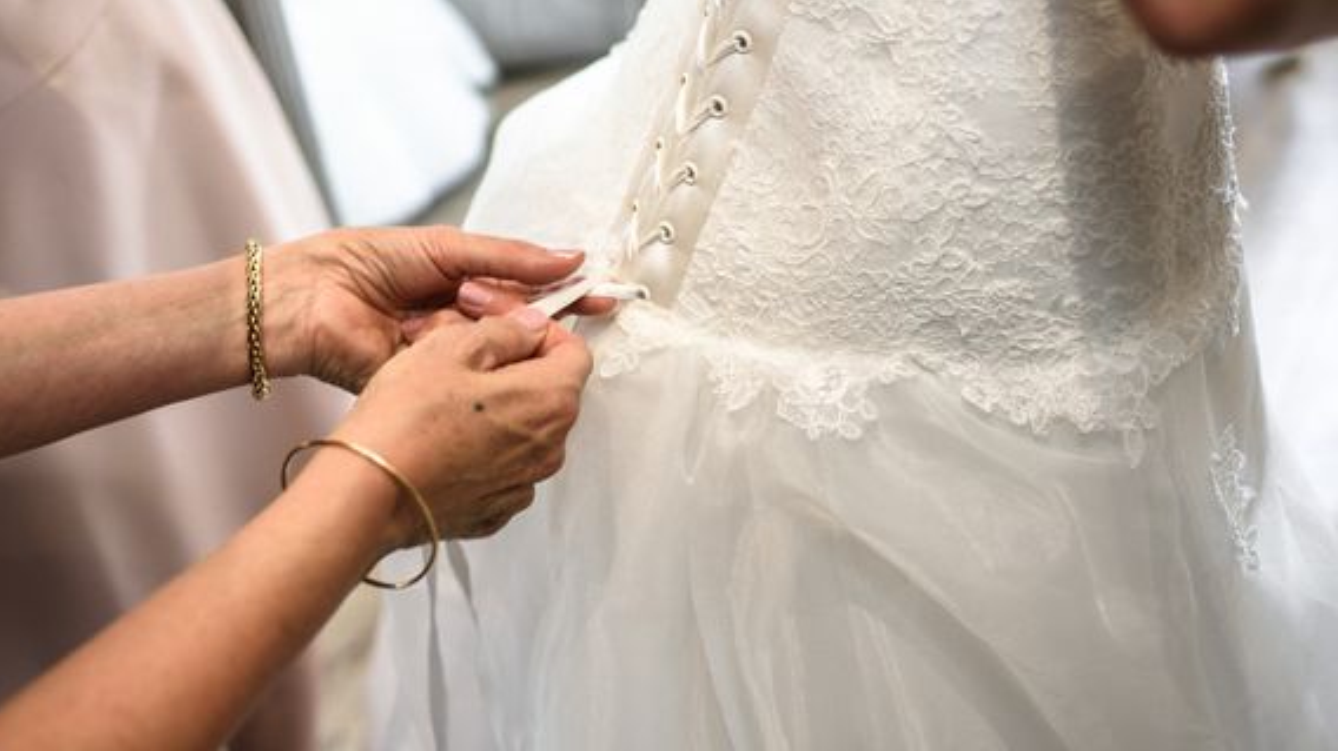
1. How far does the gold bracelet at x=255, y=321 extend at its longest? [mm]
65
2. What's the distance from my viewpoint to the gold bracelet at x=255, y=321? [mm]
889
